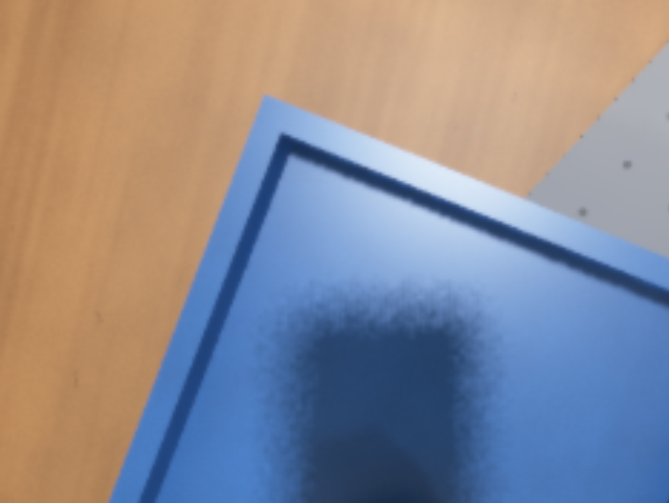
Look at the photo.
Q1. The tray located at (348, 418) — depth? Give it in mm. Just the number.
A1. 219

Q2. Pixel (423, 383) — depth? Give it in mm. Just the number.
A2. 218

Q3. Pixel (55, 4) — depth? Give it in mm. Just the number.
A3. 228

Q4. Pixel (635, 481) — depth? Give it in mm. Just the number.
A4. 213

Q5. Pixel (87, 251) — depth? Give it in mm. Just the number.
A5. 228

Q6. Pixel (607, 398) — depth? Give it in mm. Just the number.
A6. 214

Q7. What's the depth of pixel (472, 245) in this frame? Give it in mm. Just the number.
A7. 217

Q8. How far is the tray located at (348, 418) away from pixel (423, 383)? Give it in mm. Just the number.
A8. 17

